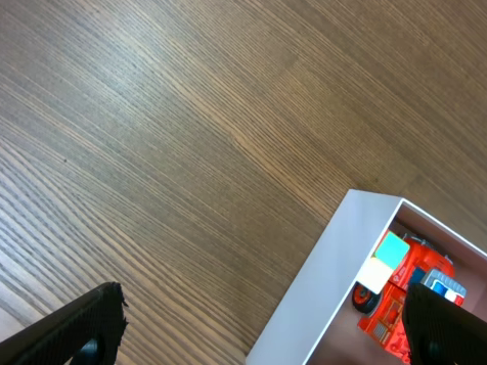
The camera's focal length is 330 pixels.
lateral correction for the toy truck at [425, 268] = right
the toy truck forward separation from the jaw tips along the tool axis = 0.157 m
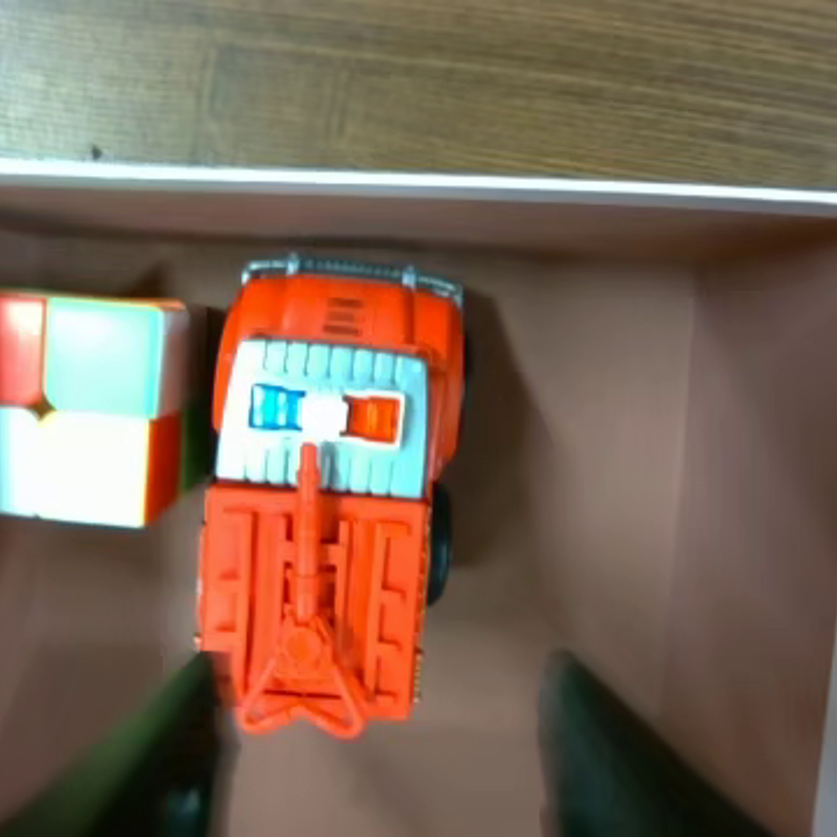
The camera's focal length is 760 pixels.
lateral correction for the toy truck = left
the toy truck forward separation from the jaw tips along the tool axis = 0.045 m
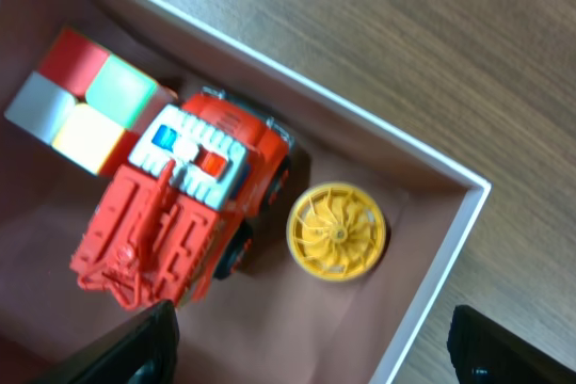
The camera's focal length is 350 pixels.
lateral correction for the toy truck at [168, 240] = left
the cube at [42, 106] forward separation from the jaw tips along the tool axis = 0.076 m
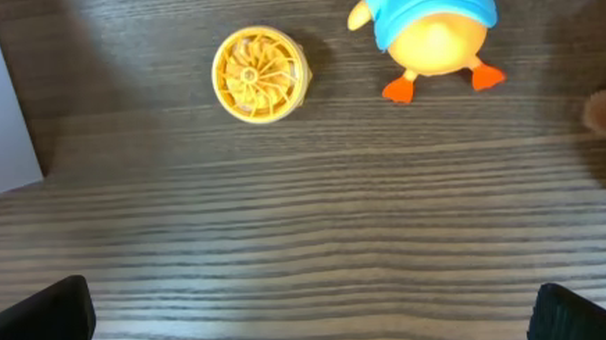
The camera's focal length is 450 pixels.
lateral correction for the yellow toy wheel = left
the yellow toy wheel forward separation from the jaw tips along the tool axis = 0.159 m
